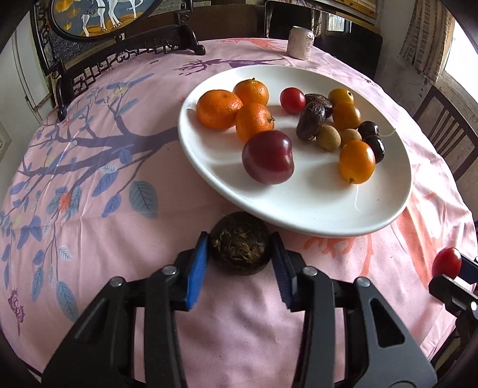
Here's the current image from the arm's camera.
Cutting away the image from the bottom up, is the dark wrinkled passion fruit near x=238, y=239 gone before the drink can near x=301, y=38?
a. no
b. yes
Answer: b. yes
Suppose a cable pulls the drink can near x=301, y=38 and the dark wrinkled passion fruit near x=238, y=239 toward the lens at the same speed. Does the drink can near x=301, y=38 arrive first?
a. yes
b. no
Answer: b. no
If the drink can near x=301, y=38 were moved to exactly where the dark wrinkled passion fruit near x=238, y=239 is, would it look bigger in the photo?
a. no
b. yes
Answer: b. yes
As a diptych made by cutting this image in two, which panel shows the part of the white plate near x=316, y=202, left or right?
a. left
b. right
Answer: b. right
